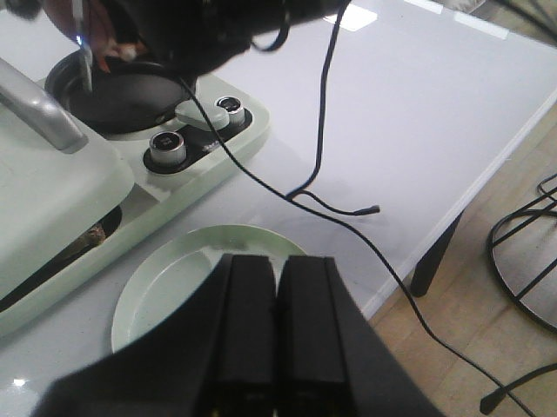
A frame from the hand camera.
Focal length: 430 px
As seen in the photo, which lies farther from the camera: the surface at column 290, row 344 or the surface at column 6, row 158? surface at column 6, row 158
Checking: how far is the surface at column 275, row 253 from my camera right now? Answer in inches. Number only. 16.4
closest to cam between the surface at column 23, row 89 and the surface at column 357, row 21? surface at column 23, row 89
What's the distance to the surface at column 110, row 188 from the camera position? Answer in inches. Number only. 13.4
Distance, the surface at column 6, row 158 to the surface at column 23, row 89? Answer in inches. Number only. 2.3
